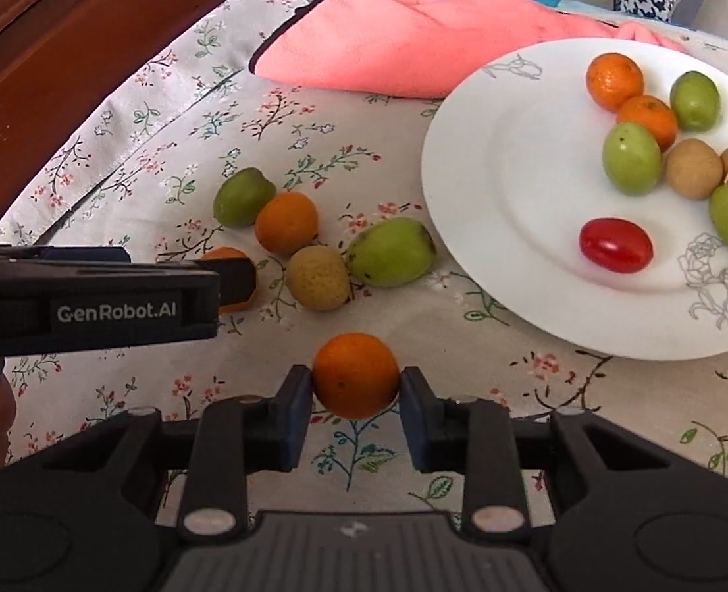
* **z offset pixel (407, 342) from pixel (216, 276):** 6.2 centimetres
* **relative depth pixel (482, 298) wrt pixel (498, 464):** 12.3 centimetres
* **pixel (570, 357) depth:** 17.2 centimetres
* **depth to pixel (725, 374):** 15.1 centimetres
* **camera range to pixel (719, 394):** 14.8 centimetres
